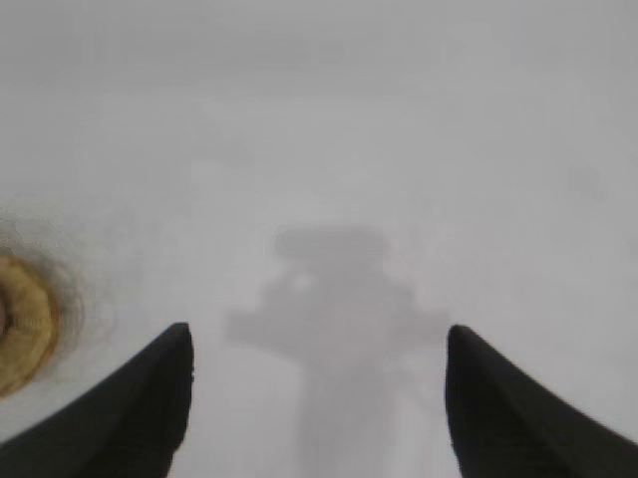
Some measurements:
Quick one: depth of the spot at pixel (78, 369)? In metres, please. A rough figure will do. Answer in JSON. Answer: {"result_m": 0.40}
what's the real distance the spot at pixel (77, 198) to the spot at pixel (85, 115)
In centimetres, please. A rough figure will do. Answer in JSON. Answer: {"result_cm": 7}
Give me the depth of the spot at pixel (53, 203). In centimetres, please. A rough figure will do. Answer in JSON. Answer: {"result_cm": 41}
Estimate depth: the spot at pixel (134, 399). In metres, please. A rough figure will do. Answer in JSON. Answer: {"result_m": 0.09}
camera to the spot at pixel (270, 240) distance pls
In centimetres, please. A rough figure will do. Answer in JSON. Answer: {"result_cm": 41}
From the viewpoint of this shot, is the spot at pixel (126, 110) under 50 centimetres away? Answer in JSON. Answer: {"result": true}
